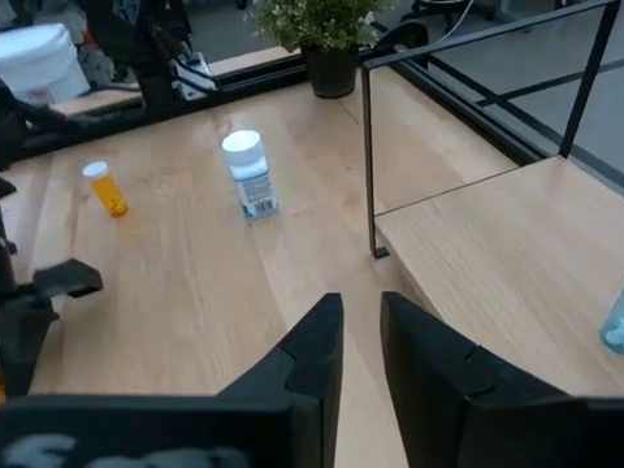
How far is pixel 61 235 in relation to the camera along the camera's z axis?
482mm

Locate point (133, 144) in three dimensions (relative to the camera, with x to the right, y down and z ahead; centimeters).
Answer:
(-25.9, -12.9, 61.6)

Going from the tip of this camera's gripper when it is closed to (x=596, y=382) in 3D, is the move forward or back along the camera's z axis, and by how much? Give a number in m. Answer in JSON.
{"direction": "forward", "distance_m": 0.129}

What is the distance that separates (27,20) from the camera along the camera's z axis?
2.257 meters

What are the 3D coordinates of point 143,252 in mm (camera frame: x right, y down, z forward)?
(-175, 20, 441)

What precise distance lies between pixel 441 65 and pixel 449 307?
2630mm

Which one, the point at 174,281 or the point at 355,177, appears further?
the point at 355,177

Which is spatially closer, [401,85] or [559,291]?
[559,291]

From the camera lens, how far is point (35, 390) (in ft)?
1.114

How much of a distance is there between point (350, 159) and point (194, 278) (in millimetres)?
235

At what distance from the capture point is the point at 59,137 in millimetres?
628

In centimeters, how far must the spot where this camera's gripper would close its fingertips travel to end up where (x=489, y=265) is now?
23.5

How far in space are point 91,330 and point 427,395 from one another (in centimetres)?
37.7

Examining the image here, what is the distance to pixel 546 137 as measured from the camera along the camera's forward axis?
74.21 inches

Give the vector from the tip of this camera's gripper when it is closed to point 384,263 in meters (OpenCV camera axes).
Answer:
(0.054, 0.007, 0.277)

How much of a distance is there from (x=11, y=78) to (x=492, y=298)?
2429 mm

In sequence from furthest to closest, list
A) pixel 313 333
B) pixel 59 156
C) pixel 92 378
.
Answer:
1. pixel 59 156
2. pixel 92 378
3. pixel 313 333

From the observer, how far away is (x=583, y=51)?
8.085ft

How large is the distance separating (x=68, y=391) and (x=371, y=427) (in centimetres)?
23.9

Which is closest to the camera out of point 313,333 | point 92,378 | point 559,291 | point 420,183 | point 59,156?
point 313,333

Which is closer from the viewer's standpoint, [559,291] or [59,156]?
[559,291]

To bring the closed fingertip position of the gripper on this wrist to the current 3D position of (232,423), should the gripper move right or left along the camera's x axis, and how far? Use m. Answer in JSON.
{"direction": "left", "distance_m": 0.019}

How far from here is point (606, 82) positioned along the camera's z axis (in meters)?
2.170

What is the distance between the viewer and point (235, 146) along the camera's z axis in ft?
1.344

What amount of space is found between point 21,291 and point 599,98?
2508 mm

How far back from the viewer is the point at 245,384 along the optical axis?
0.201ft

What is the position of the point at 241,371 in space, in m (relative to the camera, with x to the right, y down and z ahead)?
(-0.055, 0.106, 0.326)
